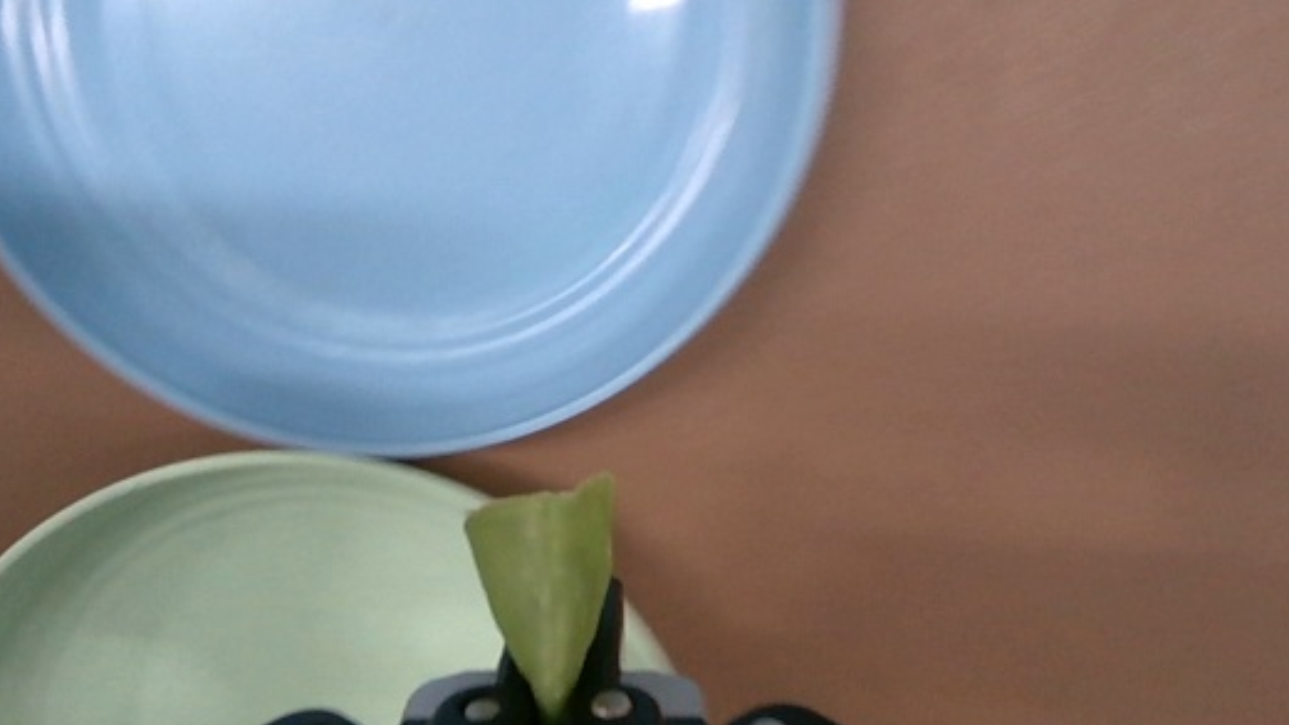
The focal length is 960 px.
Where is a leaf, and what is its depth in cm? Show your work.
Position in the image: (543, 545)
Opposite edges: (536, 493), (579, 671)
Size in the image = √((579 − 536)² + (671 − 493)²) = 183 px
Actual size ≈ 2.4 cm
Depth = focal length × actual size ÷ size in the image = 960 × 2.4 ÷ 183 = 12.6 cm
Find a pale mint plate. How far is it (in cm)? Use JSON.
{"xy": [218, 595], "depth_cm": 23.6}
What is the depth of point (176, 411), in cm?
24.0
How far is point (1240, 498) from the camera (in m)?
0.251
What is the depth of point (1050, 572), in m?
0.253
